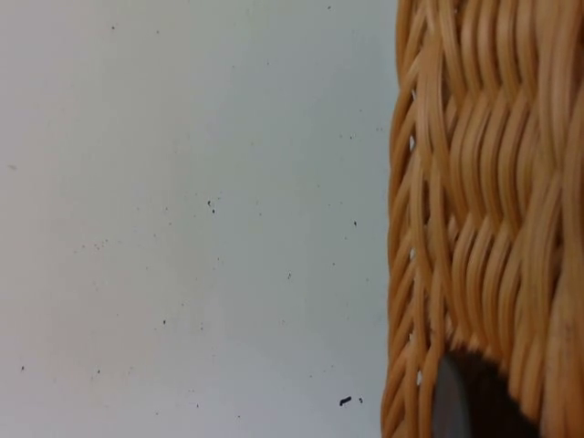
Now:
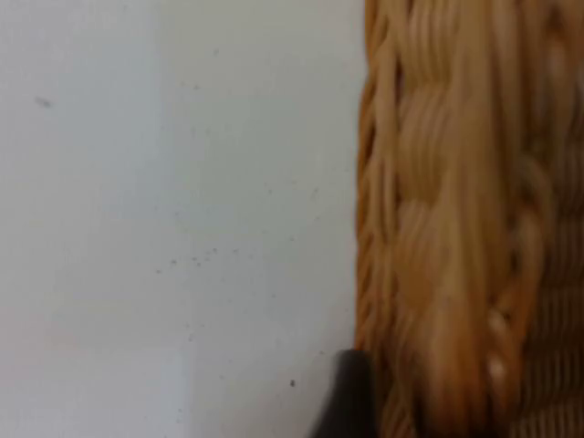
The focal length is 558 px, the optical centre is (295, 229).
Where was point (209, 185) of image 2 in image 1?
[99, 209]
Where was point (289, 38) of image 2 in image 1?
[139, 135]
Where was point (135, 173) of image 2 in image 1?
[59, 203]
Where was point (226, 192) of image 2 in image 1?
[109, 212]
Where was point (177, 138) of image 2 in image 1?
[81, 185]
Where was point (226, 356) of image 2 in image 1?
[115, 301]
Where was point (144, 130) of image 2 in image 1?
[63, 182]
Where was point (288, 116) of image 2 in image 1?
[142, 173]
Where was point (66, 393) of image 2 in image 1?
[26, 315]
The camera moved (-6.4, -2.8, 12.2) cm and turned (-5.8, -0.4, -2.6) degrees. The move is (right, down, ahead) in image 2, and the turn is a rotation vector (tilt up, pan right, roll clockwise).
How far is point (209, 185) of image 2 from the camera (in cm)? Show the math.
Same point in image 1: (99, 209)
Lens distortion: small
Corrected for the turn = (99, 209) rotated by (5.8, 0.4, 2.6) degrees = (104, 143)
Parallax in x = 104 - 209 = -105 px
Pixels from centre = 104 - 295 = -191 px
Depth = (focal length * move right - pixels from centre * move ahead) / parallax = (558 * (-6.4) - (-191) * 12.2) / (-105) = (-3571.2 - (-2330.2)) / (-105) = -1241 / (-105) = 11.8 cm
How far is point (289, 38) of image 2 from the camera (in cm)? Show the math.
Same point in image 1: (139, 135)
Lens distortion: small
Corrected for the turn = (139, 135) rotated by (5.8, 0.4, 2.6) degrees = (145, 69)
Parallax in x = 145 - 289 = -144 px
Pixels from centre = 145 - 295 = -150 px
Depth = (focal length * move right - pixels from centre * move ahead) / parallax = (558 * (-6.4) - (-150) * 12.2) / (-144) = (-3571.2 - (-1830)) / (-144) = -1741.2 / (-144) = 12.1 cm
